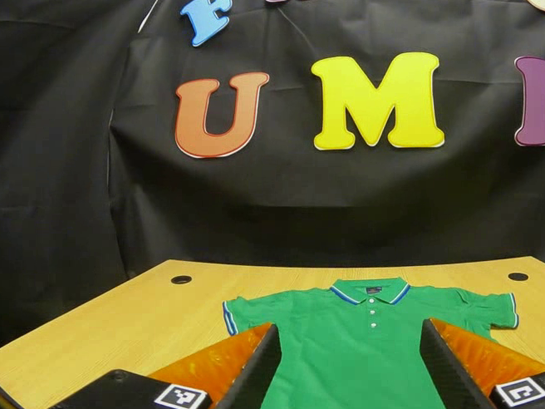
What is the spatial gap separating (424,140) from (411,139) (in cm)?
3.2

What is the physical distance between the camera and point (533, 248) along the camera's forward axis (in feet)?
1.575

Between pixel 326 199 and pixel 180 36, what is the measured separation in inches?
32.95

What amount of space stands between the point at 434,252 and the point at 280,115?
58.1cm

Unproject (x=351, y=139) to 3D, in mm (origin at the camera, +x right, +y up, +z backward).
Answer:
(187, 183, -611)

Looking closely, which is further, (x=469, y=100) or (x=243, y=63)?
(x=243, y=63)

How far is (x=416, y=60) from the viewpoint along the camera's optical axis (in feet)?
1.705

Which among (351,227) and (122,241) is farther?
(122,241)

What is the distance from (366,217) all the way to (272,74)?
0.511 meters

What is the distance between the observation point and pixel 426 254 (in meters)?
0.600

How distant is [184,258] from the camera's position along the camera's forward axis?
83.0 centimetres

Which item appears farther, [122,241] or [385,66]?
[122,241]

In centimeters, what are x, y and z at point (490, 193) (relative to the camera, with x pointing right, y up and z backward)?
(55.2, 3.5, -51.5)

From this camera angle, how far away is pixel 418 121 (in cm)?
54.7

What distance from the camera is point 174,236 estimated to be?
2.715 feet

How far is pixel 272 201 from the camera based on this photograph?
698mm

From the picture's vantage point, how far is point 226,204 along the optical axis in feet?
2.458

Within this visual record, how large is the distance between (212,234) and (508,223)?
855 mm

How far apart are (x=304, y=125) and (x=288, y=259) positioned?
1.337 feet

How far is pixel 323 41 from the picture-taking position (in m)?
0.594

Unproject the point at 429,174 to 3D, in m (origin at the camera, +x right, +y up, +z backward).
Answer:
(0.373, 0.086, -0.553)
